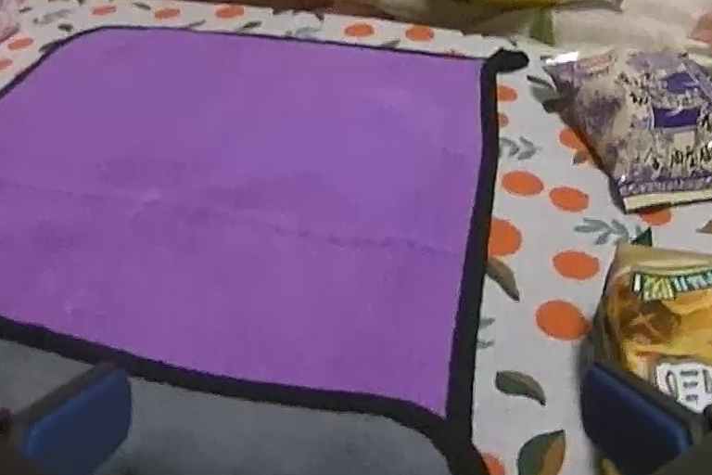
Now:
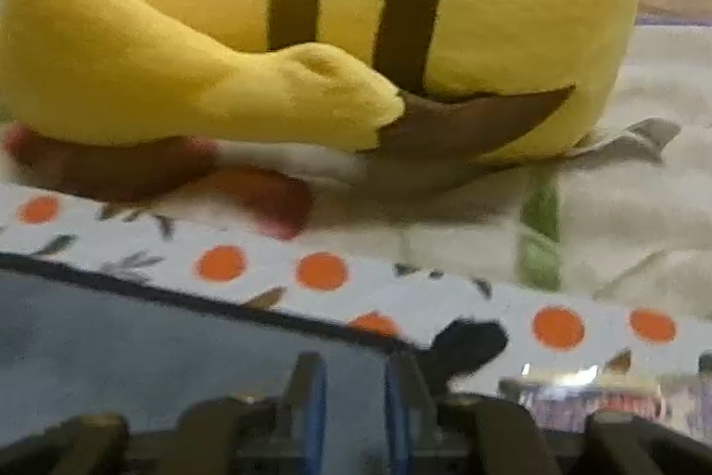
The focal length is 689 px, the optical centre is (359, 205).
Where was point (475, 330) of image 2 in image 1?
[511, 53]
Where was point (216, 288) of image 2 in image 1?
[360, 40]
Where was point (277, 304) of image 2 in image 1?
[398, 45]
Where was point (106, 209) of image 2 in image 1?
[275, 10]
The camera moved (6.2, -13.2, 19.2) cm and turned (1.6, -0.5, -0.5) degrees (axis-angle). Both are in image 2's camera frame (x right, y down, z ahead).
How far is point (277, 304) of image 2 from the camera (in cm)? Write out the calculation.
Match in image 1: (398, 45)
Lens distortion: small
Corrected for the turn = (398, 45) rotated by (-1.6, 0.5, 0.5) degrees = (405, 65)
Parallax in y = 65 - 304 = -239 px
Pixels from centre = 65 - 205 = -140 px
Depth = (focal length * move down - pixels from centre * move ahead) / parallax = (689 * (-13.2) - (-140) * 19.2) / (-239) = (-9094.8 - (-2688)) / (-239) = -6406.8 / (-239) = 26.8 cm
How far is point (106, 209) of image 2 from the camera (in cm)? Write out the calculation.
Match in image 1: (275, 10)
Lens distortion: too large to triangulate
Estimated depth: about 30.5 cm
